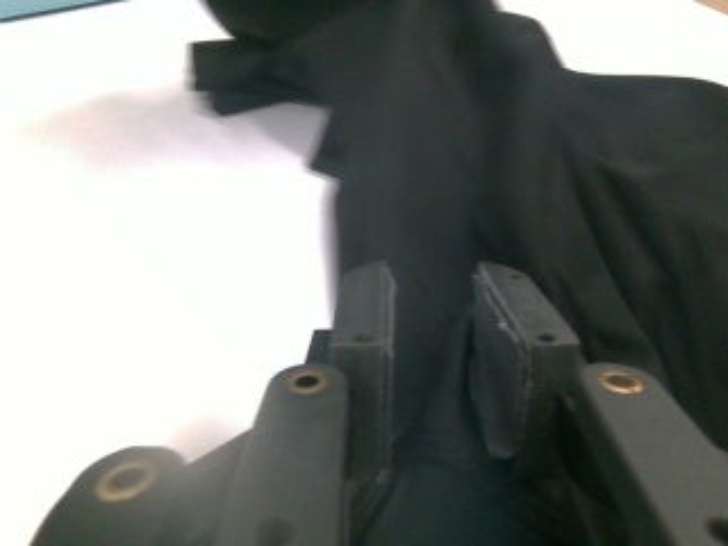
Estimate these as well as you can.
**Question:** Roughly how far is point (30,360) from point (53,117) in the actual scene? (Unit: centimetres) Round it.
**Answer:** 14 centimetres

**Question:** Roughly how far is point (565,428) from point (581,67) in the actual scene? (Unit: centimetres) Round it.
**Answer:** 29 centimetres

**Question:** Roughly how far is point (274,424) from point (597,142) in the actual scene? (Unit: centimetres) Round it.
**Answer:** 20 centimetres

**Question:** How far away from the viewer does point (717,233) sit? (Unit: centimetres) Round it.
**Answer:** 18 centimetres

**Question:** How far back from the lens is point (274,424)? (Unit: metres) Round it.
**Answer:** 0.06 metres

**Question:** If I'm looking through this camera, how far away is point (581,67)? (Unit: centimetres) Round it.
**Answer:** 29 centimetres

